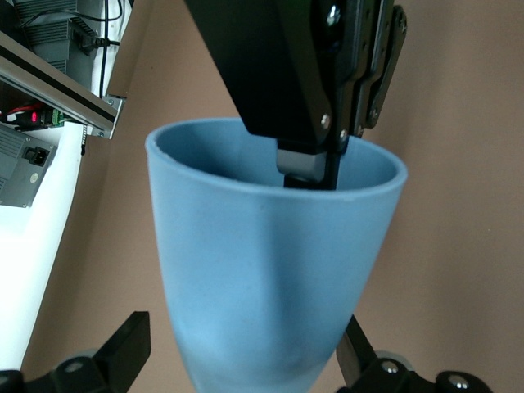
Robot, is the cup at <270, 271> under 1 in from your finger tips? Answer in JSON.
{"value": false}
